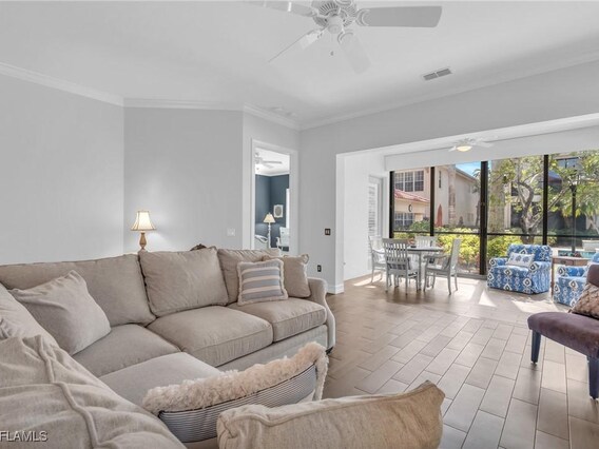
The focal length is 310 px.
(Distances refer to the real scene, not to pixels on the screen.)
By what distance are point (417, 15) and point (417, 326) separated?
10.1ft

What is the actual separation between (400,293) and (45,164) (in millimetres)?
5302

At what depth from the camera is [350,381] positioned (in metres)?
2.36

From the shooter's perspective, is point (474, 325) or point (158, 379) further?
point (474, 325)

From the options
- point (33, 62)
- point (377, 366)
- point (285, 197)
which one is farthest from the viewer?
point (285, 197)

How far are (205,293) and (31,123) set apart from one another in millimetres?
3112

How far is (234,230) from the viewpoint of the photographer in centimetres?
463

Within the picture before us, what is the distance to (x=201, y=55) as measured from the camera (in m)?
3.31

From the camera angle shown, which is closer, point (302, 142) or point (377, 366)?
point (377, 366)

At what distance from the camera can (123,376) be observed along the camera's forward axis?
4.87 feet

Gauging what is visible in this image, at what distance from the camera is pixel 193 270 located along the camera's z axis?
2.56m

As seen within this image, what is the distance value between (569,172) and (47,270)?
308 inches

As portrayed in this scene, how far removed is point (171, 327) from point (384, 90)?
3.73 metres

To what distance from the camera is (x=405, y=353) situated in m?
2.84

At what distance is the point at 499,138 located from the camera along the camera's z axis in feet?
19.8

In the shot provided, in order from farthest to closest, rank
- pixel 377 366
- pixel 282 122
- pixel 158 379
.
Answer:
pixel 282 122 > pixel 377 366 > pixel 158 379

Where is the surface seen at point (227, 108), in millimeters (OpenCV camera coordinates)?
(-1060, -1723, 4607)

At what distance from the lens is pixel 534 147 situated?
5709 millimetres

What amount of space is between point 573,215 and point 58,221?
831 centimetres

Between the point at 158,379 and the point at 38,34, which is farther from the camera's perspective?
the point at 38,34

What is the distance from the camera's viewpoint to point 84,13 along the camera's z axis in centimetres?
269

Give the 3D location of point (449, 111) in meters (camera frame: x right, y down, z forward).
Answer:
(2.00, -1.51, 4.01)

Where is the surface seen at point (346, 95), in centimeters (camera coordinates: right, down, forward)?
(66, -181, 428)
